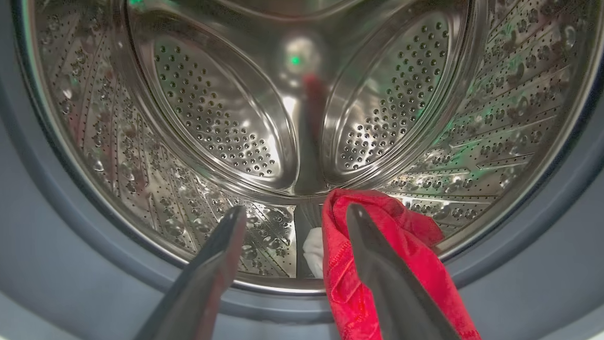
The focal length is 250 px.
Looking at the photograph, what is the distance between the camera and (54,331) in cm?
12.4

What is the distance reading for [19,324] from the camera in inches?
4.42

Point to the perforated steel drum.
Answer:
[213,108]

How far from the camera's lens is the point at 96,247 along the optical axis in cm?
18.0

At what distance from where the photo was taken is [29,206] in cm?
14.9

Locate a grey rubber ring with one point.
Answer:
(15,238)

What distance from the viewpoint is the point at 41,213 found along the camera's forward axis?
0.505ft

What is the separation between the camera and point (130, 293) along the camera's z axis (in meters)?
0.175

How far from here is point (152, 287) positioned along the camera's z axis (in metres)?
0.191
